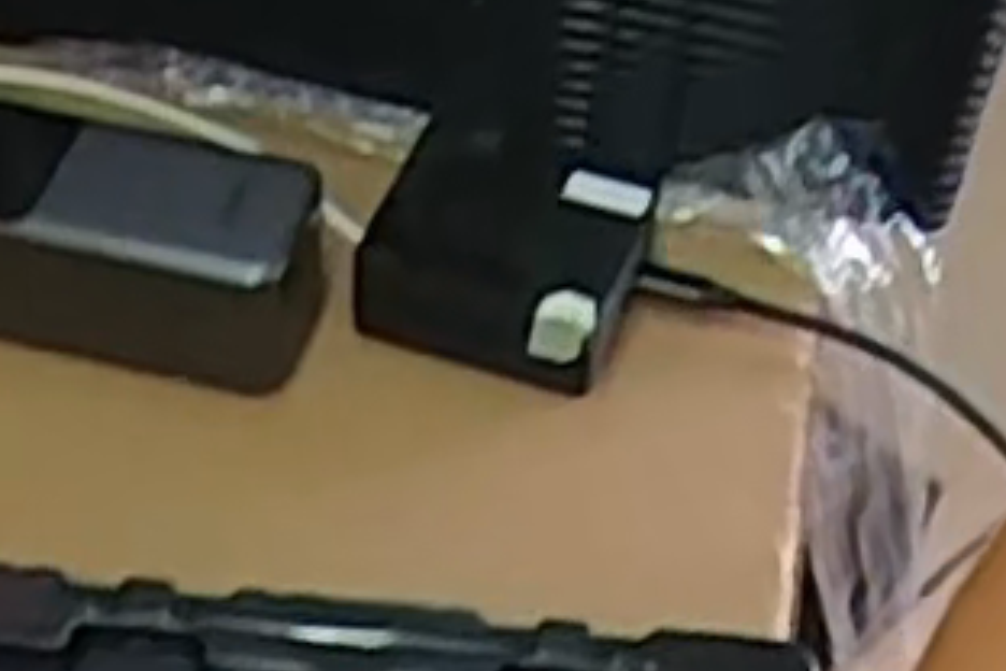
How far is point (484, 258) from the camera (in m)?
0.612
